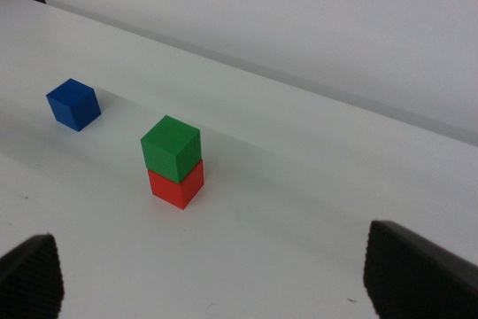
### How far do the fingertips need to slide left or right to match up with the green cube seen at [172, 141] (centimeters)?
Maybe 3.6 cm to the left.

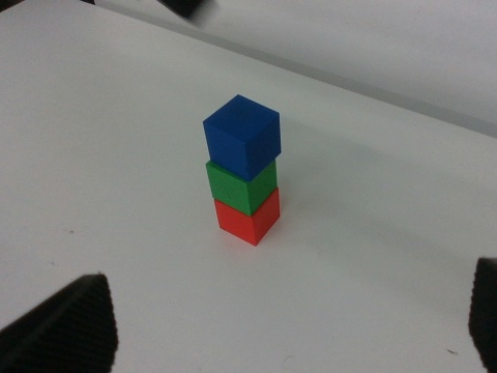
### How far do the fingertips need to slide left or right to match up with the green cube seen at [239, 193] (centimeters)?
Maybe 4.1 cm to the left.

